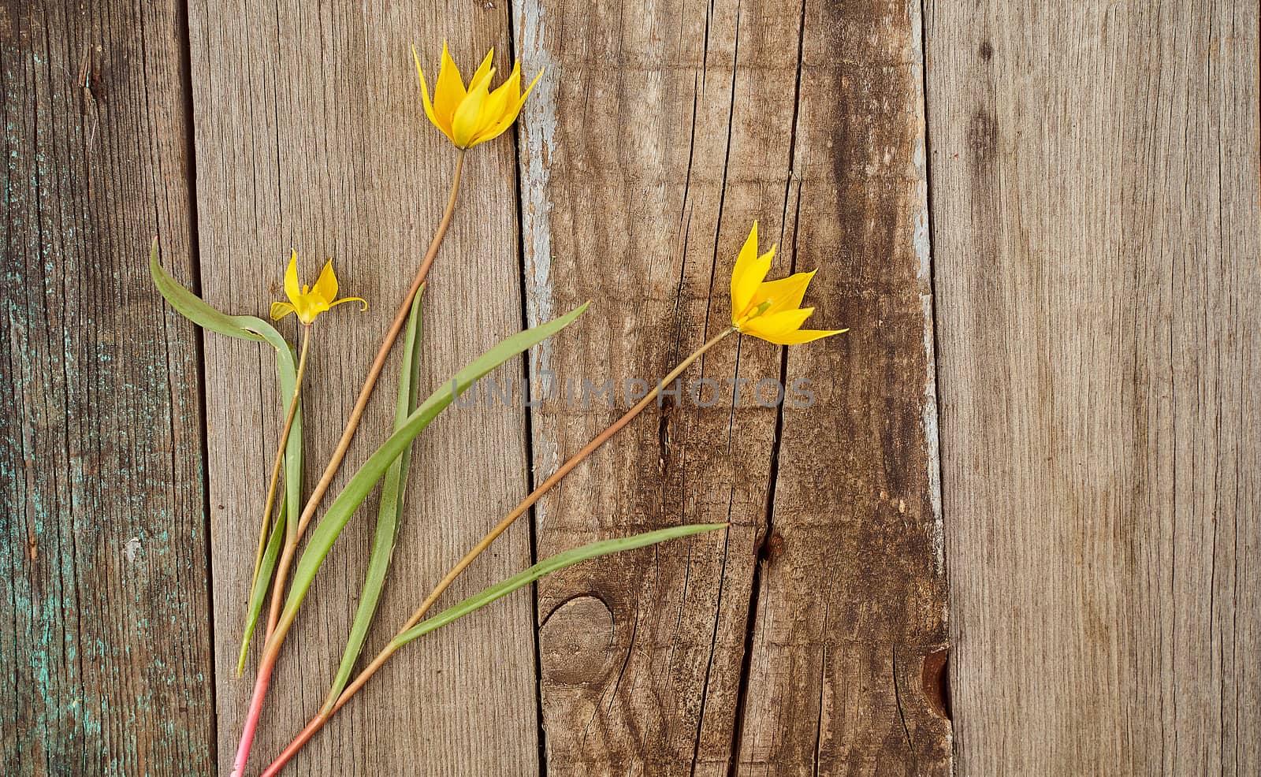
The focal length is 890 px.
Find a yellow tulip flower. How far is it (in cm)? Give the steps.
Location: (472, 102)
Edges: (422, 94), (520, 107)
Size in the image = sqrt((520 - 422)^2 + (107 - 94)^2) = 99 px
True size: about 3.2 cm
Depth = focal length * true size / size in the image = 890 * 3.2 / 99 = 28.8 cm
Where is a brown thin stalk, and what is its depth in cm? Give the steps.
Location: (358, 410)
Edges: (268, 637), (460, 153)
Size in the image = sqrt((460 - 268)^2 + (637 - 153)^2) = 521 px
True size: about 17.6 cm
Depth = focal length * true size / size in the image = 890 * 17.6 / 521 = 30.1 cm
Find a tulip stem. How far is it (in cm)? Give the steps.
Location: (280, 455)
Edges: (247, 602), (308, 325)
Size in the image = sqrt((308 - 247)^2 + (602 - 325)^2) = 284 px
True size: about 9.5 cm
Depth = focal length * true size / size in the image = 890 * 9.5 / 284 = 29.8 cm
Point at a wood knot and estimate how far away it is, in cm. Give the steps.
Location: (577, 641)
Edges: (561, 684), (594, 596)
Size in the image = sqrt((594 - 561)^2 + (684 - 596)^2) = 94 px
True size: about 3.3 cm
Depth = focal length * true size / size in the image = 890 * 3.3 / 94 = 31.2 cm
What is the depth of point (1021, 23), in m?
0.324
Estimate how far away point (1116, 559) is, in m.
0.327
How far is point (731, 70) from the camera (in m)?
0.315
